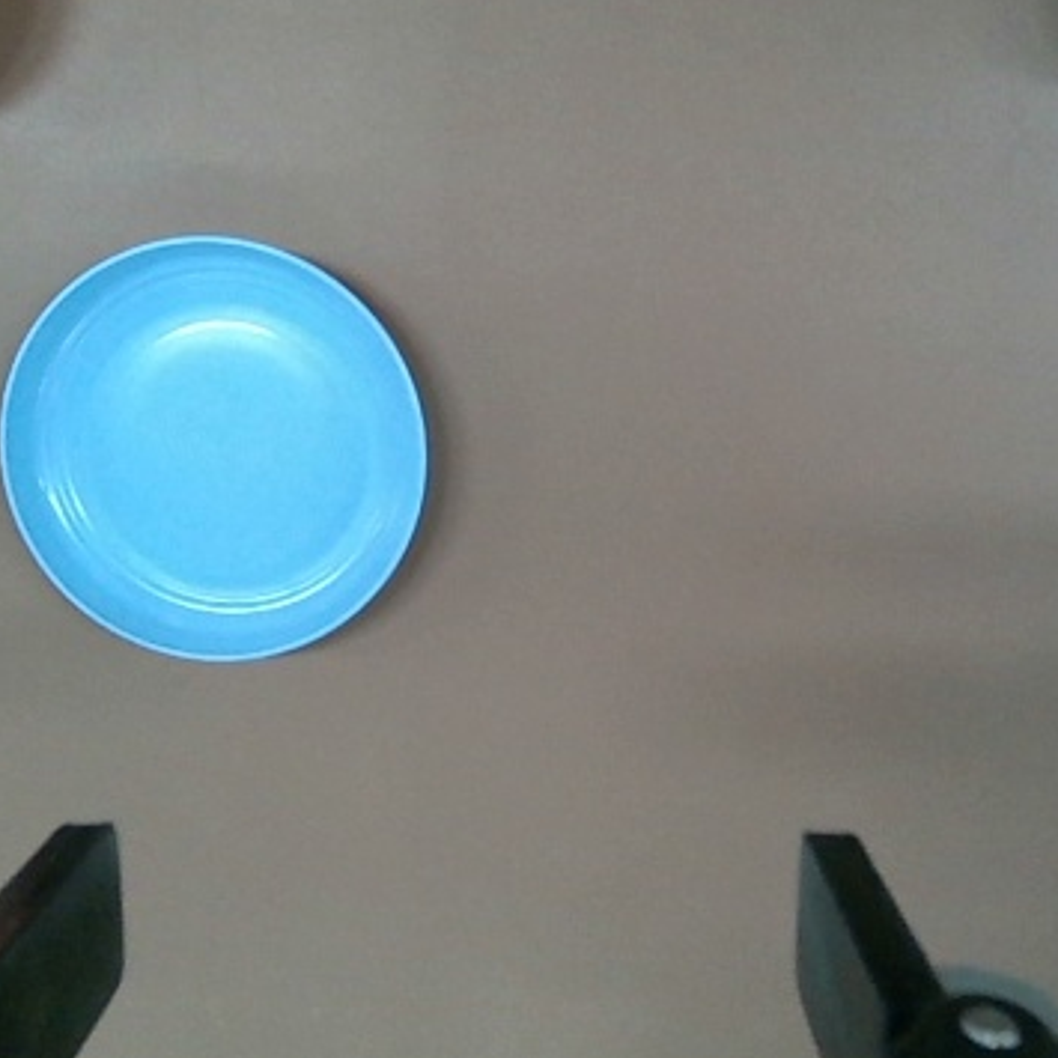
Q1. Give me the depth of the blue plate at pixel x=213, y=406. Report lengths in cm. Number only.
A1. 54.6

Q2. What's the actual width across the blue plate at pixel x=213, y=406, in cm? Number only.
A2. 19.7

